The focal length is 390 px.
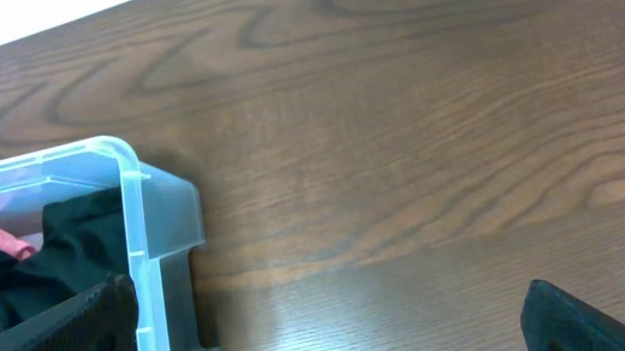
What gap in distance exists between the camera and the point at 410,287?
36.1 centimetres

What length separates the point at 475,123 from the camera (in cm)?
36.6

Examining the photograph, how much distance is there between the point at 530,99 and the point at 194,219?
1.137 ft

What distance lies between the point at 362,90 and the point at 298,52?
80 millimetres

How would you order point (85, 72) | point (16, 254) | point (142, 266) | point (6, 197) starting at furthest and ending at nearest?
point (85, 72) → point (16, 254) → point (6, 197) → point (142, 266)

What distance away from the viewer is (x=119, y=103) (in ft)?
1.444

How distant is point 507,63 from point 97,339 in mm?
395

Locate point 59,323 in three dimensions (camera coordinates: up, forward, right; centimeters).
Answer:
(-2.7, 7.2, -4.5)

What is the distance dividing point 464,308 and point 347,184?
156 mm

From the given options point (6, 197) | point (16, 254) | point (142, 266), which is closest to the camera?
point (142, 266)

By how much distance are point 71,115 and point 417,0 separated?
40.1cm

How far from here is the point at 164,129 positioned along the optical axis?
1.399ft

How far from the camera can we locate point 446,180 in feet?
1.199

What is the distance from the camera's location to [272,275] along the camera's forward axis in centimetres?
38.7

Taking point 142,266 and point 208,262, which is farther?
point 208,262

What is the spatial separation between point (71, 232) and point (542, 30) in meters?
0.489

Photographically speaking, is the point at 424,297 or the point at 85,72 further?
the point at 85,72

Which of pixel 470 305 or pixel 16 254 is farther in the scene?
pixel 16 254

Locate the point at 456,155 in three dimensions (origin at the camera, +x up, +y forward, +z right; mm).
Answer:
(19, 366, 138)

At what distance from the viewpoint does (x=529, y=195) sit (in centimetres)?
35.0

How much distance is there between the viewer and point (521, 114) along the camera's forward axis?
14.13 inches

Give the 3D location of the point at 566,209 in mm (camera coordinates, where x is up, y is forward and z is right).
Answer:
(-31, 343, 231)

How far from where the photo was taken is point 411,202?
1.212 feet
